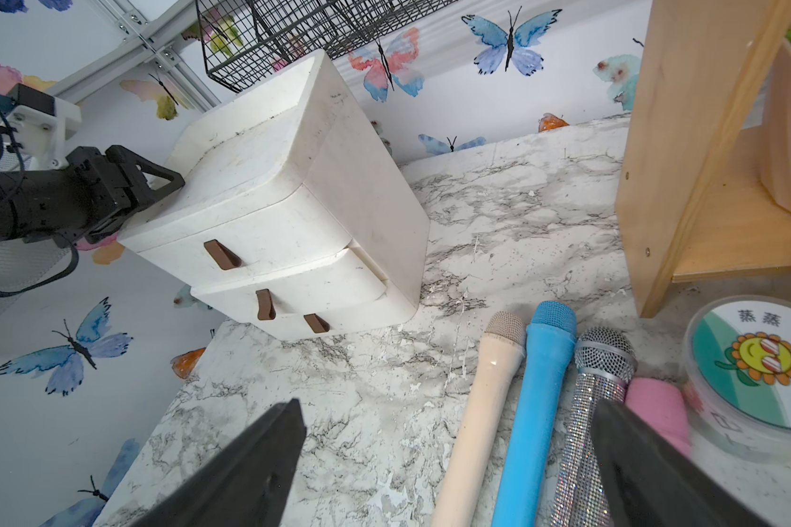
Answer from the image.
### How far does the TCP still need to travel forward to reach the level of the blue microphone (metres)?
0.182

### How far does the TCP still need to travel forward to reach the level of the white drawer @ column 292, row 233 (metres)?
0.219

### How far do I shift left or right to line up with the blue microphone (metres)?
0.111 to the right

### Whether the white drawer @ column 292, row 233 is to the gripper's right.
No

